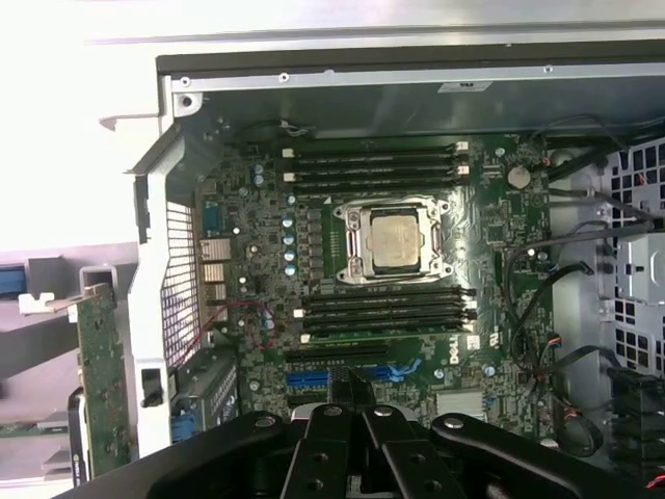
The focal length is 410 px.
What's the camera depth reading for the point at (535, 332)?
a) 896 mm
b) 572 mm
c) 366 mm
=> c)
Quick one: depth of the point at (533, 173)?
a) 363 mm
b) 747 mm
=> a)
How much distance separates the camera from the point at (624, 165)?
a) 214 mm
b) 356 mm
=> b)
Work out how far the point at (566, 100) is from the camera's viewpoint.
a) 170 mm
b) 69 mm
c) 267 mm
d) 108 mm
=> c)
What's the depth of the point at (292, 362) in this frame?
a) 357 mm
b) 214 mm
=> a)
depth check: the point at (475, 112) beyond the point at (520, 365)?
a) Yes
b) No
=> b)
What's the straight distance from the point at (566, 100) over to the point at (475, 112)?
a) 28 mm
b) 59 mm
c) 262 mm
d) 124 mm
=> b)
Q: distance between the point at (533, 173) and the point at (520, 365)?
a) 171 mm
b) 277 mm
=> a)
